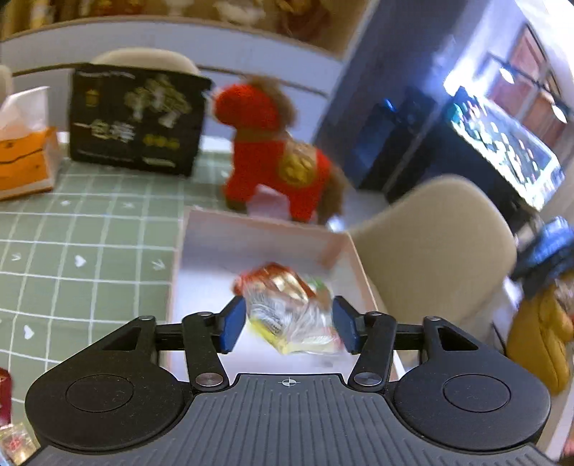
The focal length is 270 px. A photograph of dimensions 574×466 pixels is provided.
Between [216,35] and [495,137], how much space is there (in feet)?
5.888

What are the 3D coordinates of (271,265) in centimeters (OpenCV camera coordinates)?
(-1.9, 3.5, 32.5)

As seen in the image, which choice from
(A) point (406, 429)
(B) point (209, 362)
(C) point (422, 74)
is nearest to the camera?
(A) point (406, 429)

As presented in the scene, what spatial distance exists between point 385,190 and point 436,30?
159.9 cm

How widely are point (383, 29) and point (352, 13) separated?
171.2cm

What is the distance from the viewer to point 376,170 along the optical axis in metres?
2.062

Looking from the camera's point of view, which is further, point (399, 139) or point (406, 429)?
point (399, 139)

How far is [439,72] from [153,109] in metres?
2.147

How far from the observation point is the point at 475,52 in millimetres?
1293

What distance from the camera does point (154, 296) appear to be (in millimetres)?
251

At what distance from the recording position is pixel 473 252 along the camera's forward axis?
0.578 meters

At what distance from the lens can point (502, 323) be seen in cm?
170.2

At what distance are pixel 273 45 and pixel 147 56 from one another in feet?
1.904

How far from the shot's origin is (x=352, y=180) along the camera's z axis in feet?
7.340

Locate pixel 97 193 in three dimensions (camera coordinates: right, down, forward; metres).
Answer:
(-0.270, -0.061, 0.307)

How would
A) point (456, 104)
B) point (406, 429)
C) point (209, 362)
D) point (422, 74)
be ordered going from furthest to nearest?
point (422, 74) → point (456, 104) → point (209, 362) → point (406, 429)

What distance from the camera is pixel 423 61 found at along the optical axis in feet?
5.582

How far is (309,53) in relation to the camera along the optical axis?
0.964 m

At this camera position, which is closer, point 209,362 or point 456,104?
point 209,362

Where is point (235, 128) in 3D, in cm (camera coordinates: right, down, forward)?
(-6.9, -14.4, 33.4)

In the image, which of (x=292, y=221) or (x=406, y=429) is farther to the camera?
(x=292, y=221)

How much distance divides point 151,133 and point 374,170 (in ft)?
6.510

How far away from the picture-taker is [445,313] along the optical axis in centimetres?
60.5
